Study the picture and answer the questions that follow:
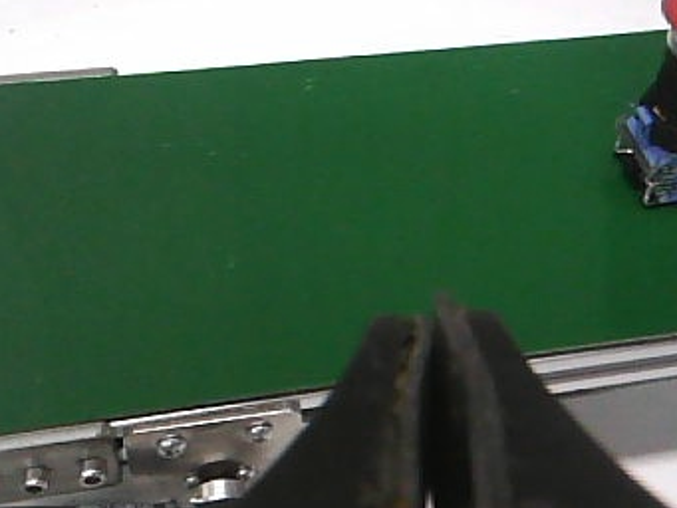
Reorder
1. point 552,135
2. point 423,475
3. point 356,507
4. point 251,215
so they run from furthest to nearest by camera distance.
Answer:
point 552,135, point 251,215, point 423,475, point 356,507

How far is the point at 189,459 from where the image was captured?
0.297 m

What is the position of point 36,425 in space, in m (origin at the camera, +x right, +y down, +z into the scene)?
(-0.082, 0.046, 0.283)

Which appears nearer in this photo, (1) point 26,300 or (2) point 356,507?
(2) point 356,507

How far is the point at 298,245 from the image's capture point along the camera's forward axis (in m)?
0.324

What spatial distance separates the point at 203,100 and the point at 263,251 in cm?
7.9

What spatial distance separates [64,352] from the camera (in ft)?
0.979

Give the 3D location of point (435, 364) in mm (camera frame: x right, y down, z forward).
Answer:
(12, 13, 118)

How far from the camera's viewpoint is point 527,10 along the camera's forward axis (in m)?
0.518

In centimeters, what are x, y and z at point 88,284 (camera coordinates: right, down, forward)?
(-7.7, 0.9, 31.5)

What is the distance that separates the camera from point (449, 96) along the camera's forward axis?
0.371m

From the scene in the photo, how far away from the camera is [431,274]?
0.315m

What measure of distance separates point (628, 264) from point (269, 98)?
0.486 ft

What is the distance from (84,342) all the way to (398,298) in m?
0.094

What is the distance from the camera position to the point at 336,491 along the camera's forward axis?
0.079 metres

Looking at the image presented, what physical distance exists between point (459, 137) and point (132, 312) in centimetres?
13.2

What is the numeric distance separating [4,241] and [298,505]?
27.1 centimetres

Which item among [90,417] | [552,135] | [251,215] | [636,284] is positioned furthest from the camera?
[552,135]

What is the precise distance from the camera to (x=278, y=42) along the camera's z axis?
0.499 m

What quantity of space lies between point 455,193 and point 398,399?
24.6 cm

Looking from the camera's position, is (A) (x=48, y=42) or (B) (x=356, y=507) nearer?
(B) (x=356, y=507)

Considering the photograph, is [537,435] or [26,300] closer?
[537,435]

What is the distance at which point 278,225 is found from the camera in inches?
12.99
